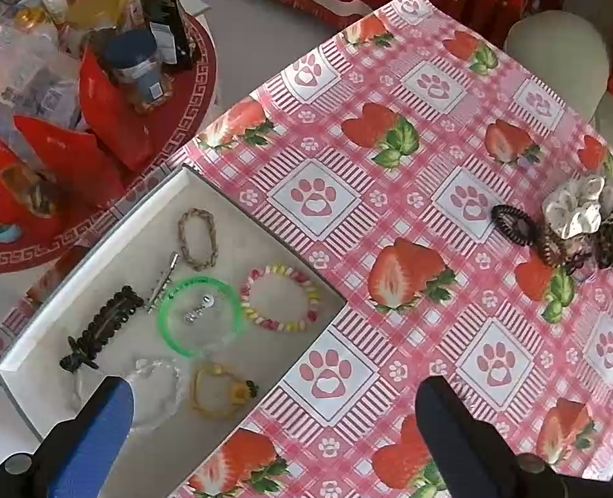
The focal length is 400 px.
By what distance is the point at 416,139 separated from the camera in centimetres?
44.7

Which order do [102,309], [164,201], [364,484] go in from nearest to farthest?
1. [364,484]
2. [102,309]
3. [164,201]

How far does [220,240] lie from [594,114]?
812 mm

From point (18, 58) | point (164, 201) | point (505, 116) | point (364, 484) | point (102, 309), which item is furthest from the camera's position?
point (18, 58)

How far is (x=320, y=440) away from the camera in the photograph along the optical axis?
1.074ft

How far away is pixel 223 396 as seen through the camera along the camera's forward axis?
1.084 ft

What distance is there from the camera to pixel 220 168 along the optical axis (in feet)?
1.37

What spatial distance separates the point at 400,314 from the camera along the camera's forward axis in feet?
1.22

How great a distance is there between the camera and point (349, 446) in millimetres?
326

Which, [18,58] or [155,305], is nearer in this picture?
[155,305]

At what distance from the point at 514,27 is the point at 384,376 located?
2.593 ft

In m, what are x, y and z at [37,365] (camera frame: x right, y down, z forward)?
(-0.275, 0.117, 0.325)

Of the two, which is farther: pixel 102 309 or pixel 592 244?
pixel 592 244

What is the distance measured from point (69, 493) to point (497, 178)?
0.49 meters

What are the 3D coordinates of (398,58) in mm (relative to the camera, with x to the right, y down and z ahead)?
(131, -266, 497)

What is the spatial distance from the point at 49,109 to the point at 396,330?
63.8 centimetres

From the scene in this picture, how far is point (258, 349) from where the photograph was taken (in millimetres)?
347

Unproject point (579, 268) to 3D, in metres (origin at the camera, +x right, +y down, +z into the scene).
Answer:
(0.339, 0.017, 0.404)

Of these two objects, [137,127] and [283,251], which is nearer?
[283,251]

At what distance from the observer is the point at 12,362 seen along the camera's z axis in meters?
0.31

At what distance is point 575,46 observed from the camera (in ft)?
2.16

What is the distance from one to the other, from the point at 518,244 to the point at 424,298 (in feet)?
0.46

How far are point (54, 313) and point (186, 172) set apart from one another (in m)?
0.20
